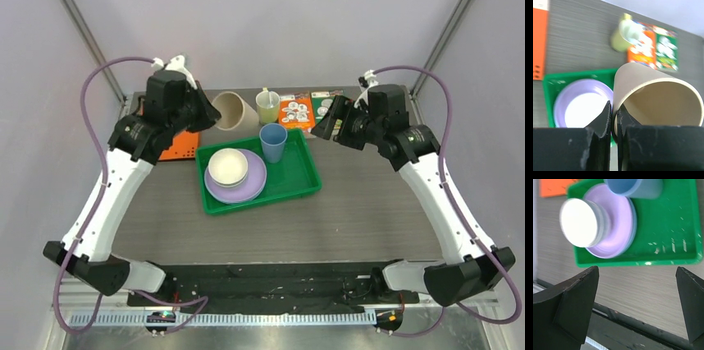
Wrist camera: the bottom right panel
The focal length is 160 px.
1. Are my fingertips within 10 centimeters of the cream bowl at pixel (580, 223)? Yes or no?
no
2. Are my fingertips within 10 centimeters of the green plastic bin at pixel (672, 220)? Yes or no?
no
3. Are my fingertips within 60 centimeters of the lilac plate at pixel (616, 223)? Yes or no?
yes
